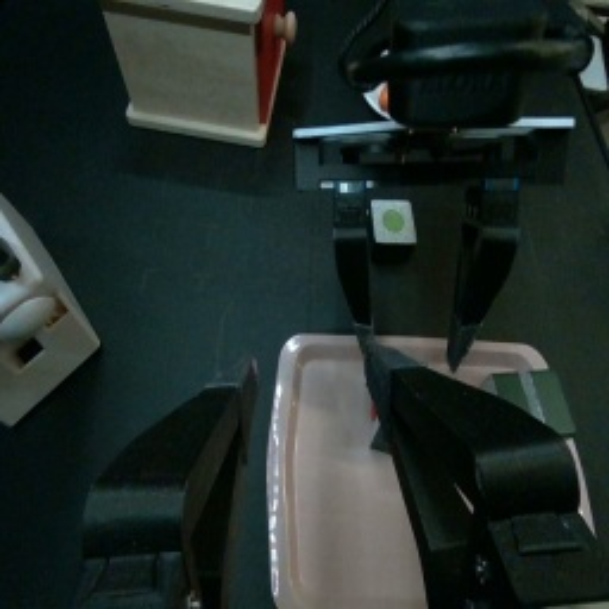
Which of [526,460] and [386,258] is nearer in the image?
[526,460]

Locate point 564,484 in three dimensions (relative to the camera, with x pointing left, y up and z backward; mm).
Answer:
(-43, -22, -62)

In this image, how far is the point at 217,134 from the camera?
41.5 cm

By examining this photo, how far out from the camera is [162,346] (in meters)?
0.32

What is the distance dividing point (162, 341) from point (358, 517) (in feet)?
0.64

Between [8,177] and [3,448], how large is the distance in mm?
222

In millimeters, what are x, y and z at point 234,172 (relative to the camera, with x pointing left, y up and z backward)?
(76, 108, -399)

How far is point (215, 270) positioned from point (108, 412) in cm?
12.8

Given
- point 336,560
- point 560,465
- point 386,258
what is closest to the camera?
point 560,465

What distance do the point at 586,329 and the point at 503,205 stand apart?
0.23 meters

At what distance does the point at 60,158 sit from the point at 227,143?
0.18 meters

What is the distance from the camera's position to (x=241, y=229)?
1.216 feet

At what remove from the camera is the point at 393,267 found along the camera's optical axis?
1.179 ft

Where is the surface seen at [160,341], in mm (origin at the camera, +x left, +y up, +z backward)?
(126, -22, -323)

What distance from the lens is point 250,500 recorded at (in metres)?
0.28

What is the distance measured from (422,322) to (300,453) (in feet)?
0.46

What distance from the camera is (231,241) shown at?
0.36 m

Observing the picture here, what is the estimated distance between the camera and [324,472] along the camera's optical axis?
0.941 ft

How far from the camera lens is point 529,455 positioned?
0.06m

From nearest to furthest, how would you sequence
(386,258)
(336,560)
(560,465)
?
(560,465)
(336,560)
(386,258)

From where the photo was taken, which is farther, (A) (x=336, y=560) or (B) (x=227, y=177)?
(B) (x=227, y=177)

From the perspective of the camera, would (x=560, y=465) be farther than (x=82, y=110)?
No

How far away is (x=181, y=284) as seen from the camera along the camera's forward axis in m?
0.34
